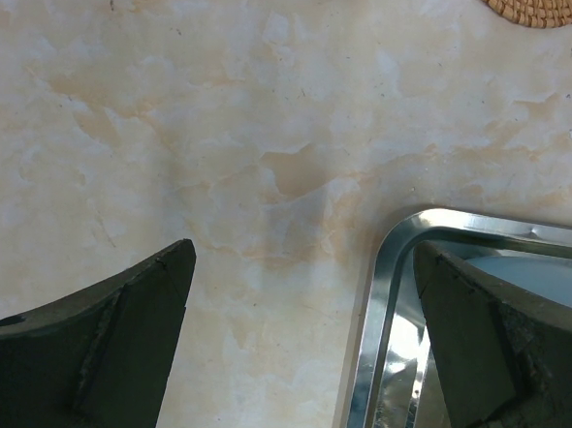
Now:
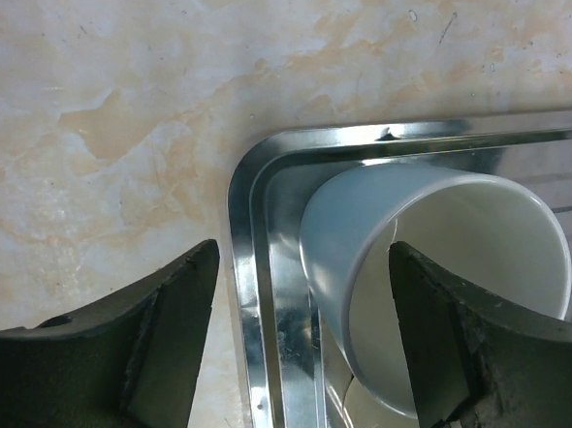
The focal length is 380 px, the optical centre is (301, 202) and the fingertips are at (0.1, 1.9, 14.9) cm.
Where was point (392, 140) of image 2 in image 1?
[532, 239]
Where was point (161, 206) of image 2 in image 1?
[317, 245]
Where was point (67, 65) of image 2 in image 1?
[283, 116]
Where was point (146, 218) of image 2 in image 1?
[302, 252]
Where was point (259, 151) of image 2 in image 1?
[413, 220]
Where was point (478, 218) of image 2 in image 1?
out of view
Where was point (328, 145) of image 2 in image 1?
[472, 229]
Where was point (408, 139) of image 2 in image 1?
[547, 241]
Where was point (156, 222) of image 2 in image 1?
[309, 257]
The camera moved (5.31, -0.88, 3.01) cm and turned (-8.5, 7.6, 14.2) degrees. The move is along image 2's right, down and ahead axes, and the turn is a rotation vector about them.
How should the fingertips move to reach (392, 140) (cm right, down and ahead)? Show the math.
Match in image 1: (532, 239)
Lens distortion: small
Corrected for the turn = (532, 239) rotated by (8.5, -7.6, -14.2) degrees = (465, 134)
Shift in x = 465 - 392 = 73 px
Pixels from centre = 465 - 301 = 164 px
Depth = (focal length * move right - pixels from centre * move ahead) / shift = (380 * 5.31 - 164 * 3.01) / 73 = (2017.8 - 493.64) / 73 = 1524.16 / 73 = 20.9 cm
Right of the camera = (x - centre x) * depth / focal length = (392 - 301) * 20.9 / 380 = 5.0 cm
Down from the camera = (y - centre y) * depth / focal length = (140 - 202) * 20.9 / 380 = -3.4 cm
From the fingertips = (right, down, depth) - fingertips = (5.0, -3.4, 20.9) - (0.1, 1.9, 14.9) = (4.9, -5.3, 6.0) cm
Between the fingers? no
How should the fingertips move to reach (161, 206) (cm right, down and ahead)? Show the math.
Match in image 1: (317, 245)
Lens distortion: small
Corrected for the turn = (317, 245) rotated by (8.5, -7.6, -14.2) degrees = (270, 190)
Shift in x = 270 - 161 = 109 px
Pixels from centre = 270 - 301 = -31 px
Depth = (focal length * move right - pixels from centre * move ahead) / shift = (380 * 5.31 - (-31) * 3.01) / 109 = (2017.8 - (-93.31)) / 109 = 2111.11 / 109 = 19.4 cm
Right of the camera = (x - centre x) * depth / focal length = (161 - 301) * 19.4 / 380 = -7.1 cm
Down from the camera = (y - centre y) * depth / focal length = (206 - 202) * 19.4 / 380 = 0.2 cm
From the fingertips = (right, down, depth) - fingertips = (-7.1, 0.2, 19.4) - (0.1, 1.9, 14.9) = (-7.2, -1.7, 4.5) cm
Between the fingers? no
